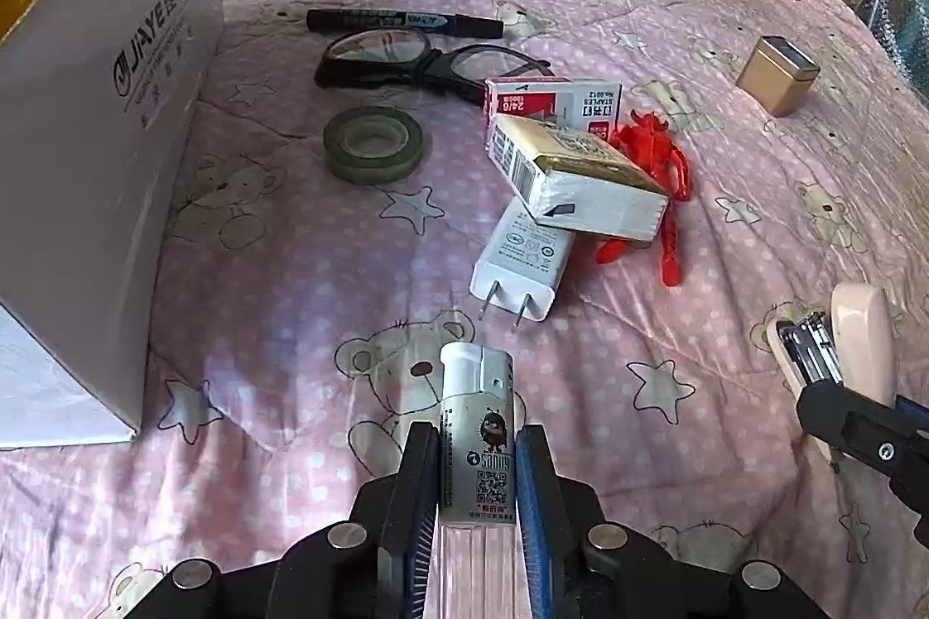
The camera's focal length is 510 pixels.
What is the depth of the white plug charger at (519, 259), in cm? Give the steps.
Physical size ≈ 3.0 cm
Opposite edges: (486, 244), (560, 279)
Size in the image = √((560 - 486)² + (279 - 244)²) = 82 px
Depth = focal length · physical size / size in the image = 510 · 3.0 / 82 = 18.7 cm
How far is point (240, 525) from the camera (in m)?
0.13
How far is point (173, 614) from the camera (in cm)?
5.5
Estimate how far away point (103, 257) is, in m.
0.13
